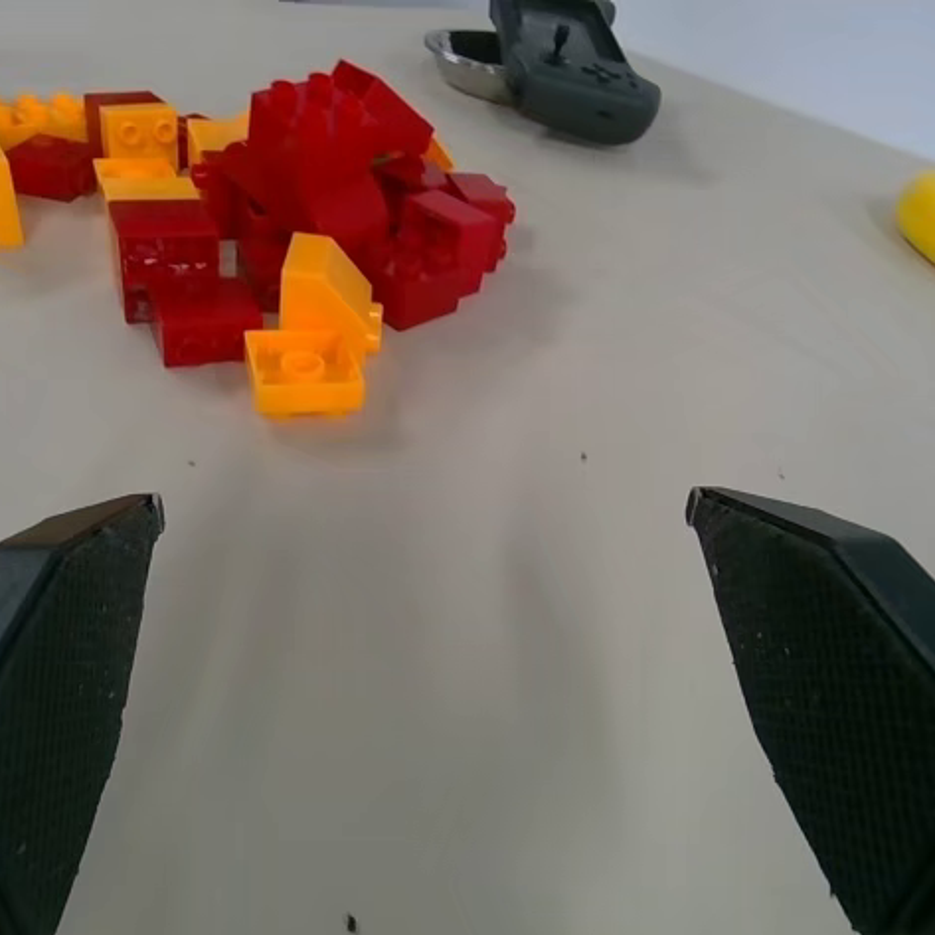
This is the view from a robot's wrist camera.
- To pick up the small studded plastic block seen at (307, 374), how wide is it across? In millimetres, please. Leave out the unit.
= 32
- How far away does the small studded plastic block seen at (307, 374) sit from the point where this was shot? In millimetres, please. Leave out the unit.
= 223
